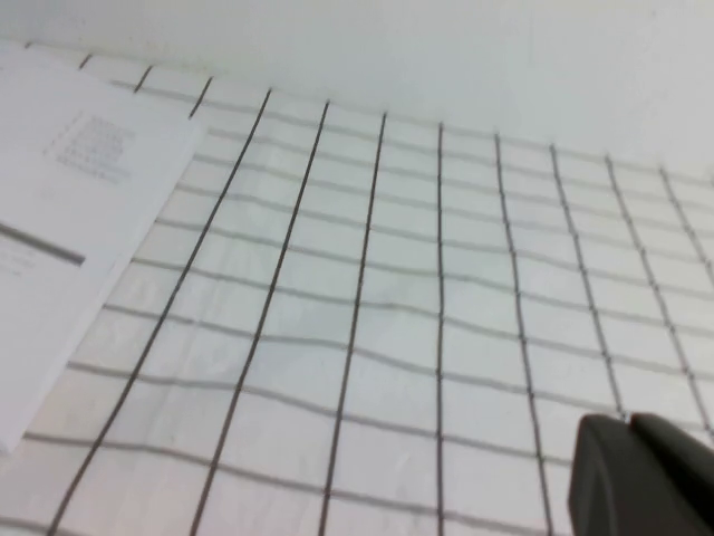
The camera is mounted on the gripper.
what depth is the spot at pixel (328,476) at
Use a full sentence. Looking through the camera, the spot at pixel (328,476) is about 30.2 centimetres away.
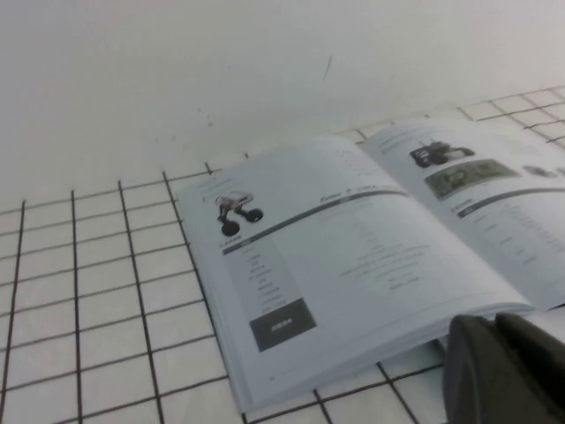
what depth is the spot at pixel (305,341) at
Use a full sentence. Looking through the camera, the spot at pixel (305,341) is about 35.2 centimetres away.
